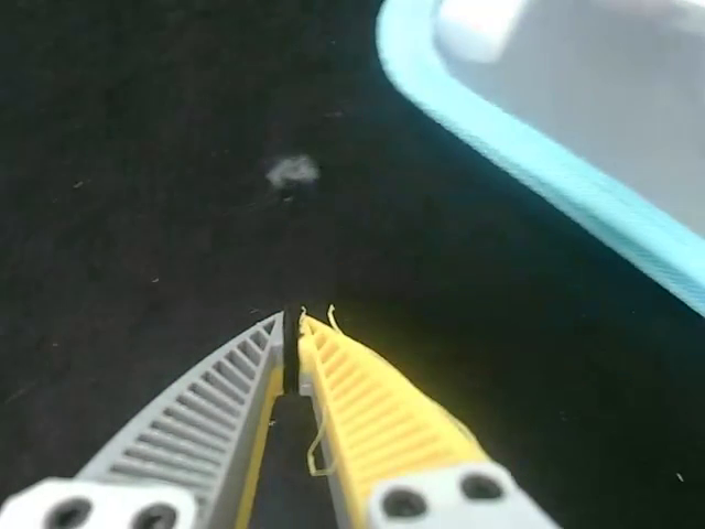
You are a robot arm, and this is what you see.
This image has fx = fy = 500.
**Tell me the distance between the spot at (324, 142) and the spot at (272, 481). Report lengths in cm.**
They're about 10.6 cm apart.

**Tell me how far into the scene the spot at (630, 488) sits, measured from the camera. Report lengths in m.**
Its depth is about 0.157 m.

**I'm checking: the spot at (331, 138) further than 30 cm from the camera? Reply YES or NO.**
NO

